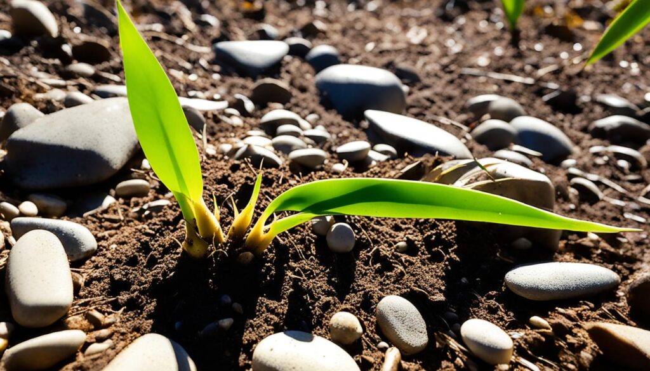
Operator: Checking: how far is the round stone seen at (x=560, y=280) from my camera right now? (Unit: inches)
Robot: That's 16.0 in.
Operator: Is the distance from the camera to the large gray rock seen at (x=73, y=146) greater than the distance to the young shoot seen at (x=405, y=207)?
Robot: Yes
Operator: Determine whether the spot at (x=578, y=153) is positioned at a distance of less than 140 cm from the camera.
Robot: Yes
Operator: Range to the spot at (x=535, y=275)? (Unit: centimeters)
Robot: It's about 40.7 cm away.
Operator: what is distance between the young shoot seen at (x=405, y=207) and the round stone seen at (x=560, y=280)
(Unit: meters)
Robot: Close to 0.116 m.
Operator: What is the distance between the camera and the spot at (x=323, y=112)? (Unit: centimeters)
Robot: 56.0 cm or so.
